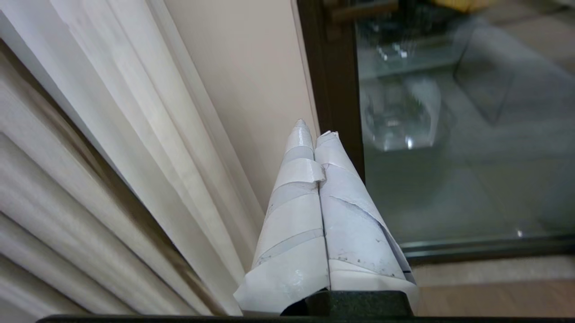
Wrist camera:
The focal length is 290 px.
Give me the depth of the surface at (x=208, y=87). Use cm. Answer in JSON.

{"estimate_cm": 54.6}

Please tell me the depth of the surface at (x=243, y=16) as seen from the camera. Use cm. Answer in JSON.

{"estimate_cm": 44.8}

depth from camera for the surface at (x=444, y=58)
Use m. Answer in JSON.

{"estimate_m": 0.628}

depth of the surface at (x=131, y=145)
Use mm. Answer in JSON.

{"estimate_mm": 446}

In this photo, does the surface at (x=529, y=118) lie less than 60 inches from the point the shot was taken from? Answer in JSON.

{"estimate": true}

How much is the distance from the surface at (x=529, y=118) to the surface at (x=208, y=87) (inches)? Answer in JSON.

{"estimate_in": 31.0}

